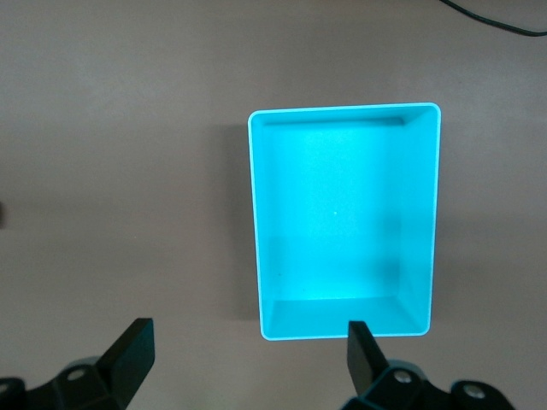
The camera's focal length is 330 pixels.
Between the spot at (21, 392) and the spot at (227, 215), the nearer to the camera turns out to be the spot at (21, 392).
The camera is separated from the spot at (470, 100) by 506 mm.
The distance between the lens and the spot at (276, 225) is 545 mm.
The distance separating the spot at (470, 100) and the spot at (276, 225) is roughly 359 mm.
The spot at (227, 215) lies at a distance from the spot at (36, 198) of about 322 mm.
